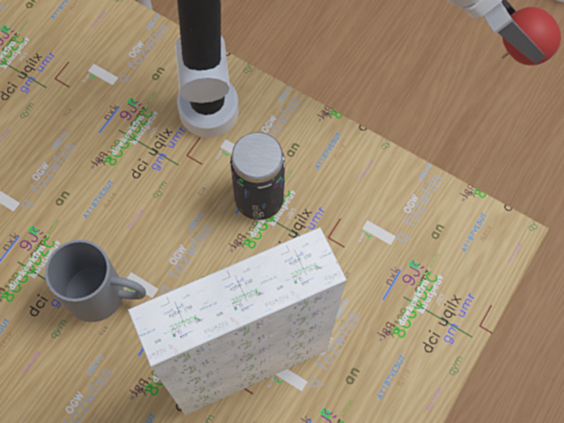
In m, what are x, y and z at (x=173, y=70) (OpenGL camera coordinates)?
(-0.149, 0.193, -1.183)

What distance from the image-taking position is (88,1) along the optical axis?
1.221 metres

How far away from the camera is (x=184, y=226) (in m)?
1.102

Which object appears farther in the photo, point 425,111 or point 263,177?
point 425,111

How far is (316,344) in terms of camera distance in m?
0.975

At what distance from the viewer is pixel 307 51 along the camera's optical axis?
1.972m

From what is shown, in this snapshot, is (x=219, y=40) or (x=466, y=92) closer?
(x=219, y=40)

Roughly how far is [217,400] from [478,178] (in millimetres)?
1022

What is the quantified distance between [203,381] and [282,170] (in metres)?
0.264

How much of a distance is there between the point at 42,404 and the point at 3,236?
0.220 metres

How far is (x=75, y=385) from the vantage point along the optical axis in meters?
1.030

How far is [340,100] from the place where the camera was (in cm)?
192.9

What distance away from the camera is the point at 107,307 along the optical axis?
1.031 metres

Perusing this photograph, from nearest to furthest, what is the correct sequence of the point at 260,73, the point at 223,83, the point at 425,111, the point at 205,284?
the point at 205,284 < the point at 223,83 < the point at 260,73 < the point at 425,111

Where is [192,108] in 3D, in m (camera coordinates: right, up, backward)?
(-0.116, 0.133, -1.123)

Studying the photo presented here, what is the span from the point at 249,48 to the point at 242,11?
3.86 inches

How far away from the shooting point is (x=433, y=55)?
1970 mm
